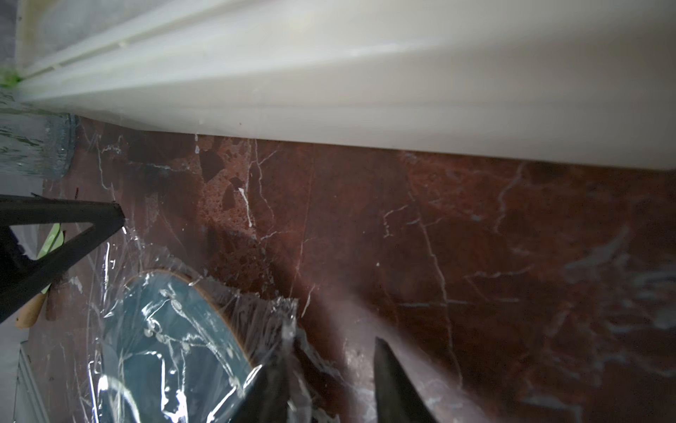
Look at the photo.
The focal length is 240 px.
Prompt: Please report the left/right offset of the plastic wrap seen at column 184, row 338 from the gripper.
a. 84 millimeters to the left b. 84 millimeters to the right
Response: a.

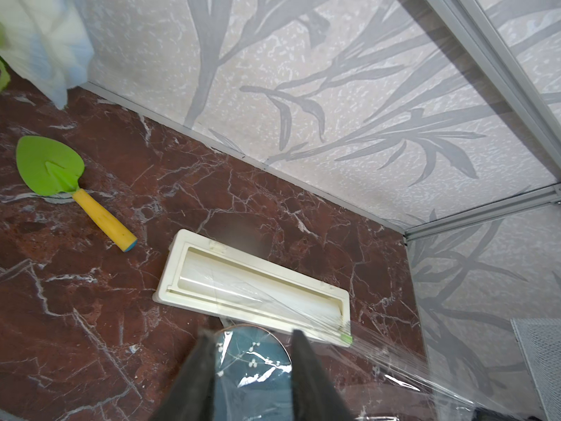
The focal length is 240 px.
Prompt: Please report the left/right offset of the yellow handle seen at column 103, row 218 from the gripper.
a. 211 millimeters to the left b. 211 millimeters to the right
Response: a.

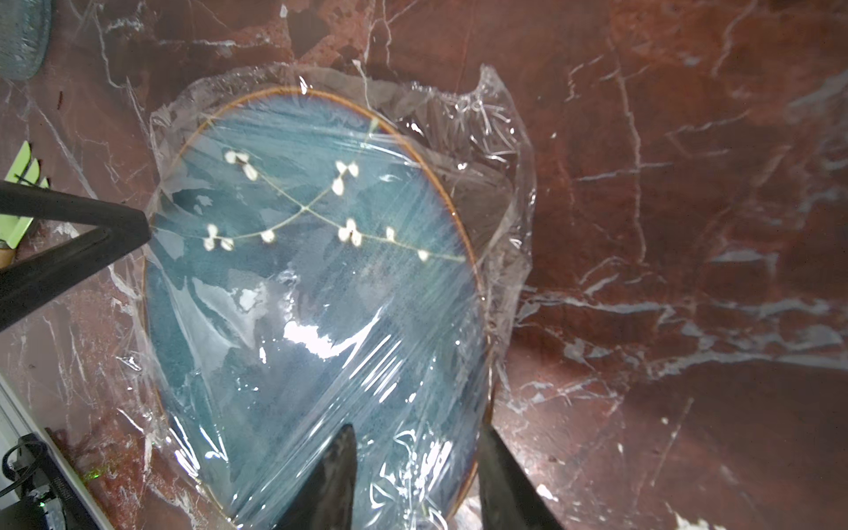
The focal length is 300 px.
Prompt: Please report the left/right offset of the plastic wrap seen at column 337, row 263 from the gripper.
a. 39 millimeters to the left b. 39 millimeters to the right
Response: a.

